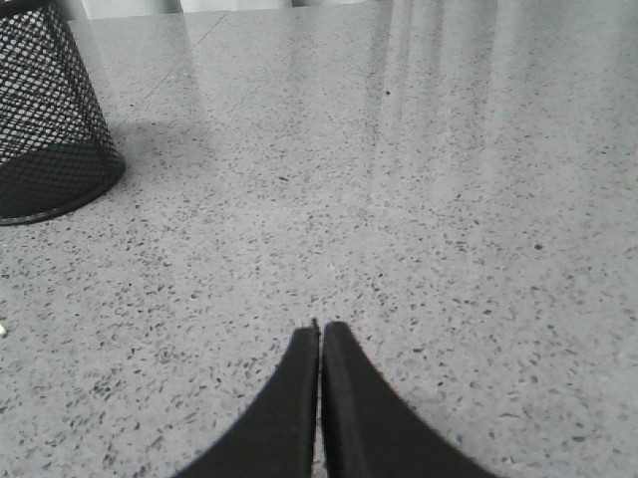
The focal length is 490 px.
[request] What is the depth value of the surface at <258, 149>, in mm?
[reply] Around 290 millimetres
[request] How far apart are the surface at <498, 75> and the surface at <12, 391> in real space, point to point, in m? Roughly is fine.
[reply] Around 0.33 metres
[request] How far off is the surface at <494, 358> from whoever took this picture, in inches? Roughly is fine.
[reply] Around 6 inches
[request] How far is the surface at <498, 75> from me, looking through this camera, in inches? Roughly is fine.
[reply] Around 14 inches
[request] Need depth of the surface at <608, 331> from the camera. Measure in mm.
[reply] Around 165 millimetres
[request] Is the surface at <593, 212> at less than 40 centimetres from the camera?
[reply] Yes
